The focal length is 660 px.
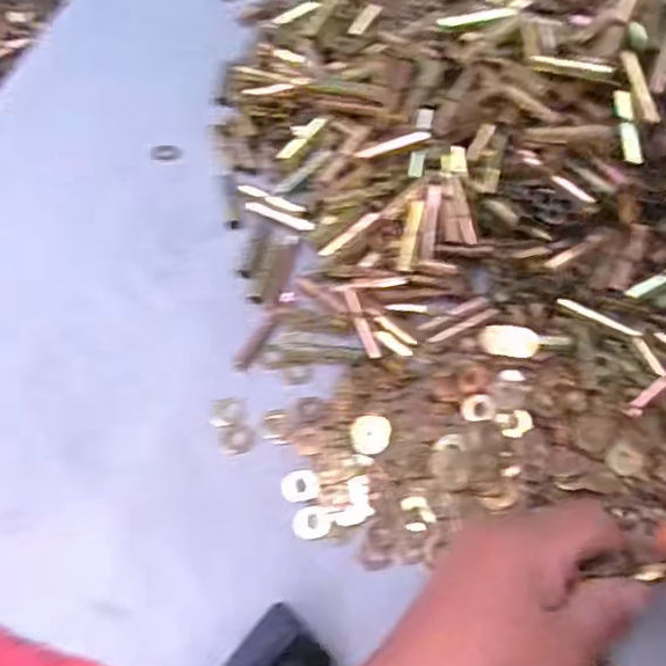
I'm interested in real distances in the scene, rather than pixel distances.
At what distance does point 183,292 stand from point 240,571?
170mm

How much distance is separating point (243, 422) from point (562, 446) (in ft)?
0.56

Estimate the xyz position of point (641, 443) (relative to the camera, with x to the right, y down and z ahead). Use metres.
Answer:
(0.163, 0.058, 0.343)

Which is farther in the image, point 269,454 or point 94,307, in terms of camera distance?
point 94,307

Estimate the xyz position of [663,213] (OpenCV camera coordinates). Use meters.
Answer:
(0.180, -0.065, 0.354)

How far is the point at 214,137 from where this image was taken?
0.47 m

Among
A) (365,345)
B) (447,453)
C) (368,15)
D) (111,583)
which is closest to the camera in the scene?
(111,583)

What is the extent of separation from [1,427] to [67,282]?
9.7 centimetres

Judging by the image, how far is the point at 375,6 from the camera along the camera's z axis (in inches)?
18.09

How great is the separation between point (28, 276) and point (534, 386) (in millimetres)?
301

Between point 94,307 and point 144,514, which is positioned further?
point 94,307

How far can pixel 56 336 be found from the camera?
1.247ft

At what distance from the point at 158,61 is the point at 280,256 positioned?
22.1 centimetres

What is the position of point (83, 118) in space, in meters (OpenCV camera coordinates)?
(-0.180, -0.155, 0.487)

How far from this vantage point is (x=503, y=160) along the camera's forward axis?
0.39m

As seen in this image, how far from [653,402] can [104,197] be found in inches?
14.28

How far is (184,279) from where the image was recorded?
408mm

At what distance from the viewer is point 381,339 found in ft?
1.25

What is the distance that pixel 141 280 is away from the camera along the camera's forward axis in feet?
1.33

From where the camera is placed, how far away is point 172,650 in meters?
0.29

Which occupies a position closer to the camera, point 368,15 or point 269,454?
point 269,454

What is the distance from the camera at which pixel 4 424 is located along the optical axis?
1.144 ft

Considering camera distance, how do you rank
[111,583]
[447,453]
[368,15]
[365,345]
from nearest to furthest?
[111,583] → [447,453] → [365,345] → [368,15]
